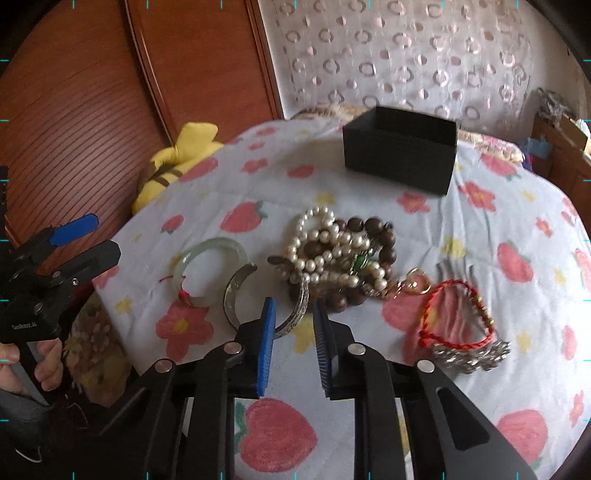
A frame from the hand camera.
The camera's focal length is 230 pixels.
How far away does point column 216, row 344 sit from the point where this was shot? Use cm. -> Measured from the camera, point column 216, row 344 is 14.2 cm away.
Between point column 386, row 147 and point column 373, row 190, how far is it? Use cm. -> A straight line from point column 373, row 190 to point column 386, row 147 would be 4.9 cm long.
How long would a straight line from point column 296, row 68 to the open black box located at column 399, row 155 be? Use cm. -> Point column 296, row 68 and the open black box located at column 399, row 155 sit about 216.5 cm from each other.
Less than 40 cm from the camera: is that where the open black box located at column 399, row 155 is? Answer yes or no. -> Yes.
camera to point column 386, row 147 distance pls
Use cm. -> Looking through the camera, point column 386, row 147 is about 20.4 cm away.
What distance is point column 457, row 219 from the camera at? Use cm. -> The image puts point column 457, row 219 at a depth of 17.9 cm.
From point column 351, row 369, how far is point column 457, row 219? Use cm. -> The real-world distance between point column 351, row 369 and point column 457, row 219 is approximately 18.9 cm.
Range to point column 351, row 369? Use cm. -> The distance between the lens and point column 351, row 369 is 7.0 cm.
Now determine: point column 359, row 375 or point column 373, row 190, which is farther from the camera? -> Of point column 359, row 375 and point column 373, row 190, the one sitting further away is point column 373, row 190.
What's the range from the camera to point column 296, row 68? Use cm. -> The image puts point column 296, row 68 at a depth of 164.8 cm.
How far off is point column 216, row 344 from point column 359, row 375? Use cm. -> As the crow flies, point column 359, row 375 to point column 216, row 344 is 11.0 cm.
